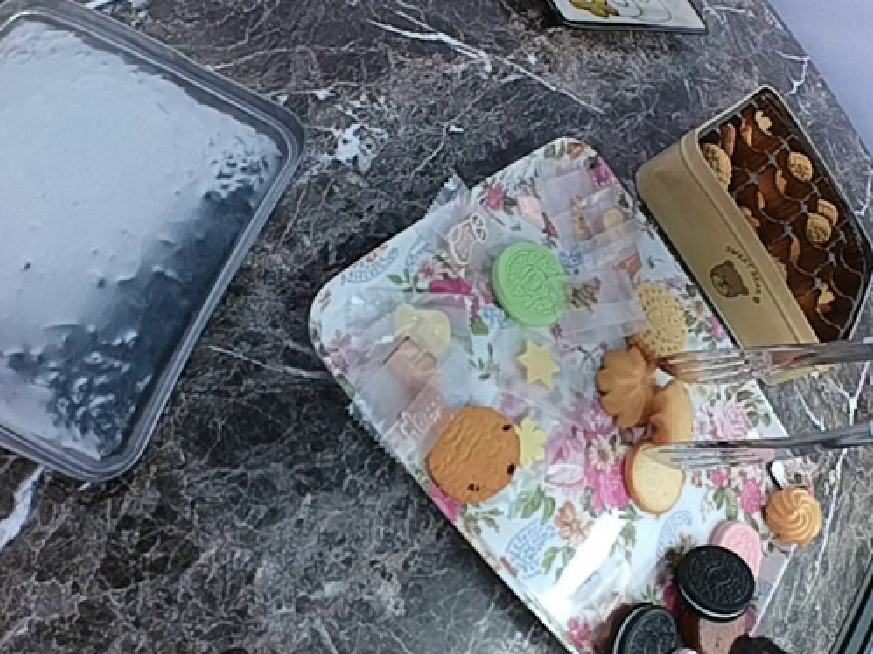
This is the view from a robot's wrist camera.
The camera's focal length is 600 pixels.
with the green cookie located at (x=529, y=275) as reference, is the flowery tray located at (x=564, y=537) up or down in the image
Down
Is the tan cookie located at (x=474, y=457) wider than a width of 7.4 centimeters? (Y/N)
N
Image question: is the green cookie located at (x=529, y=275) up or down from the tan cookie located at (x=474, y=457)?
Up
